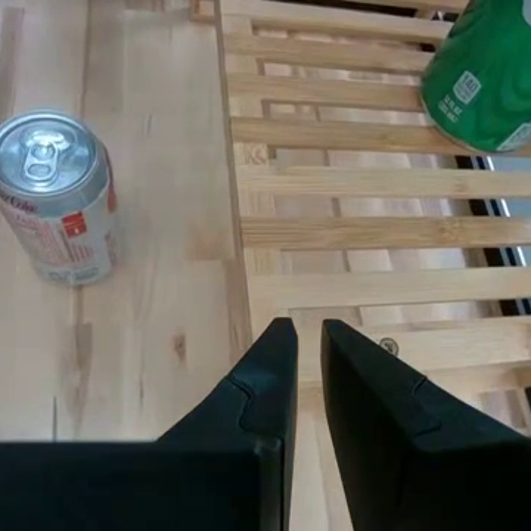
How far would I have to move to get from the Sprite can near (530, 49) to the silver can near (47, 157) in a straight line?
A) 183 cm
B) 91 cm
C) 23 cm
D) 46 cm
Answer:
C)
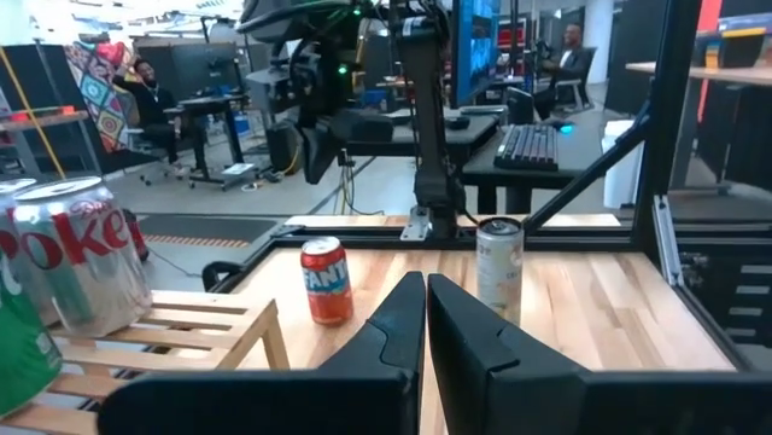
How far would I have to move to get from the Sprite can near (30, 357) to the Coke can near (76, 245) in a straight line?
A) 20 cm
B) 8 cm
C) 12 cm
Answer:
B)
